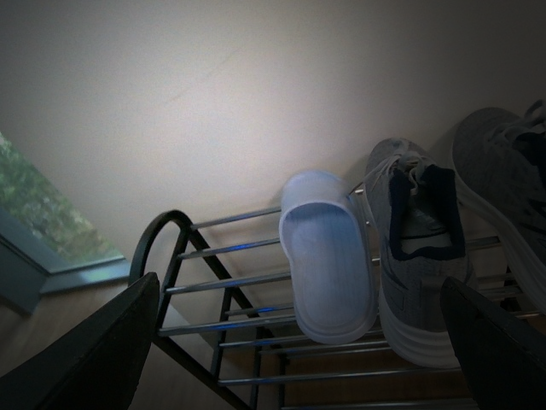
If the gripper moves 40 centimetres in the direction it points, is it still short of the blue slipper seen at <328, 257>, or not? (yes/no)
No.
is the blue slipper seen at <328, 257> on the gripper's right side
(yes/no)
Yes.
